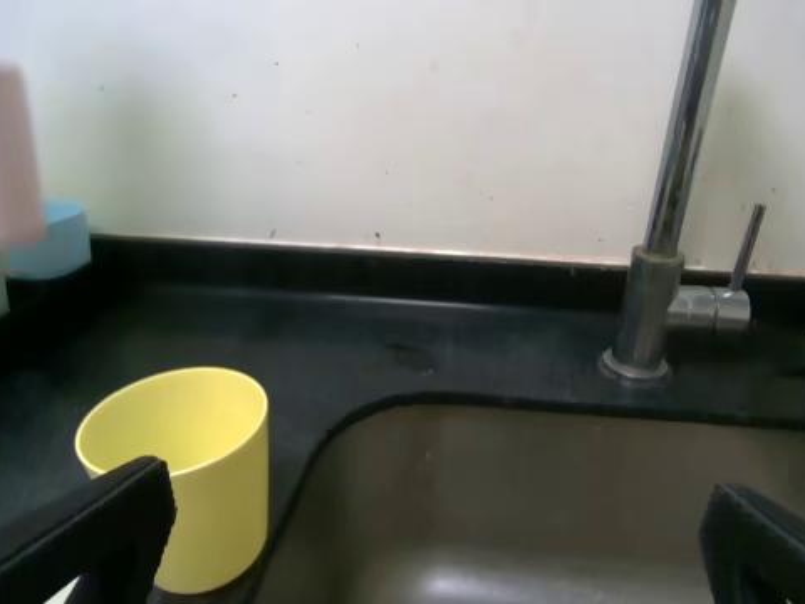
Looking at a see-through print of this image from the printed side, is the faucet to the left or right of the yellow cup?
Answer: Right.
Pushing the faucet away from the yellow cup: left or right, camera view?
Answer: Right.
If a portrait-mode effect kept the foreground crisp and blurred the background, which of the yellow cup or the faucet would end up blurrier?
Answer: The faucet.
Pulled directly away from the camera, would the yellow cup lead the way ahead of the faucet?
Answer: No.
